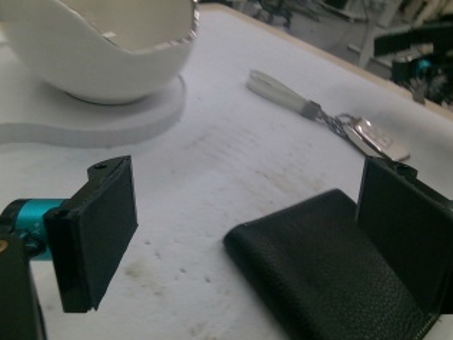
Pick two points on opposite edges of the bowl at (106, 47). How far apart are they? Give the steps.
True size ~ 11.4 cm
Opposite edges: (15, 52), (189, 52)
Size in the image = 189 - 15 = 174 px
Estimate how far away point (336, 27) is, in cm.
355.8
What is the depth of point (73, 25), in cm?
17.2
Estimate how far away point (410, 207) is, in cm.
8.0
